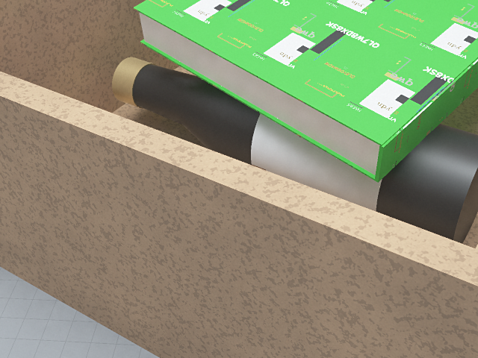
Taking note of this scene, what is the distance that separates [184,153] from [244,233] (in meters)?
0.034

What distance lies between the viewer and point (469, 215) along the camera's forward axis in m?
0.336

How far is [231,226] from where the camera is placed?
0.217m

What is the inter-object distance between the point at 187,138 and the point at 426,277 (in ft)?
0.892

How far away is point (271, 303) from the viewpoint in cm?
22.8

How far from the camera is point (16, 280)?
0.342m

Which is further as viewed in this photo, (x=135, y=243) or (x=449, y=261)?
(x=135, y=243)

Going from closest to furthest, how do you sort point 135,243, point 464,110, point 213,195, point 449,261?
point 449,261 < point 213,195 < point 135,243 < point 464,110

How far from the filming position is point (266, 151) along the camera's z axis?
1.167ft

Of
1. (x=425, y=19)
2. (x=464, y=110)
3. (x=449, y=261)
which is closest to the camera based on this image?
(x=449, y=261)

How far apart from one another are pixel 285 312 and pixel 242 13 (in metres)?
0.192

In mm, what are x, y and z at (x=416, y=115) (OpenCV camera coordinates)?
(81, -29, 301)

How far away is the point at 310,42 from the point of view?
1.117 feet

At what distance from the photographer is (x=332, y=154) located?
1.043 ft

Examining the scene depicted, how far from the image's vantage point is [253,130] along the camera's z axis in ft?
1.173

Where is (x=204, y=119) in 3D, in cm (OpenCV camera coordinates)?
(-2.0, -3.4, 37.8)

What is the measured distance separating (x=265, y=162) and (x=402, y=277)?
0.181 m

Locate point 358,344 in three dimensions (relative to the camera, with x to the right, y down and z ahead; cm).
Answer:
(3.9, 5.4, 21.3)

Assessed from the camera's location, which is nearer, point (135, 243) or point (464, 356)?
point (464, 356)

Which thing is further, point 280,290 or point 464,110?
point 464,110

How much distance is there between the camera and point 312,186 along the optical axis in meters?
0.350

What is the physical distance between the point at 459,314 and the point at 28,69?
0.955ft

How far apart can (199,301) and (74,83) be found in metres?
0.216
